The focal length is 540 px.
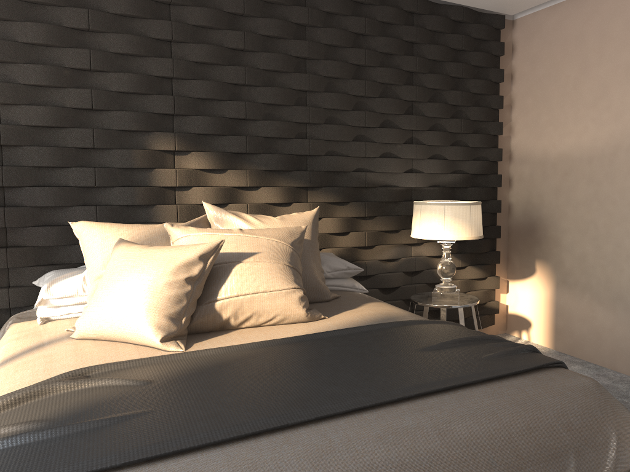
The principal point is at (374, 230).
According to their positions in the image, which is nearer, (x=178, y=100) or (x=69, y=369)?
(x=69, y=369)

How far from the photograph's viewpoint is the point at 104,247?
233cm

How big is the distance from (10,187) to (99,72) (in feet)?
2.39

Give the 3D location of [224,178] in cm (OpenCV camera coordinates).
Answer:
(-87, -30, 316)

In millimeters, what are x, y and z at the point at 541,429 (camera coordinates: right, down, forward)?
(470, 564, 1530)

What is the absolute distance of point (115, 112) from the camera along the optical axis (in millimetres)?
2843

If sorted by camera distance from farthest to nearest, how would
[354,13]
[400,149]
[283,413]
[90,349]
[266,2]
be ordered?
1. [400,149]
2. [354,13]
3. [266,2]
4. [90,349]
5. [283,413]

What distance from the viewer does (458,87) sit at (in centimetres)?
397

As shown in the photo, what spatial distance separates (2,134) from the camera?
8.52ft

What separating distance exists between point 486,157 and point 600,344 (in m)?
1.56

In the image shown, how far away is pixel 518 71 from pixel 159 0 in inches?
103

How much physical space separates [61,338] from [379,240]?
2063 mm

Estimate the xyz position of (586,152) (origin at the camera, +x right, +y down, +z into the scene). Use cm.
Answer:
(144, -53, 368)

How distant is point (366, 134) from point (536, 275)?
66.6 inches

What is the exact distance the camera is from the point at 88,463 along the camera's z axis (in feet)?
3.84

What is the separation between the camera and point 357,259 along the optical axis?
3645 mm

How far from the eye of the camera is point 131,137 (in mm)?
2910

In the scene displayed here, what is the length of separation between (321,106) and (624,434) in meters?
2.51

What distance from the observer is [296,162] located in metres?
3.37

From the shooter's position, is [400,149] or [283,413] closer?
[283,413]

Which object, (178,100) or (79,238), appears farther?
(178,100)

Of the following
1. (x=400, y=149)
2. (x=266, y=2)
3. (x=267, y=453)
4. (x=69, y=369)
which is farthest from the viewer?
(x=400, y=149)

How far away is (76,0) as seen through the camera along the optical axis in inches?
108
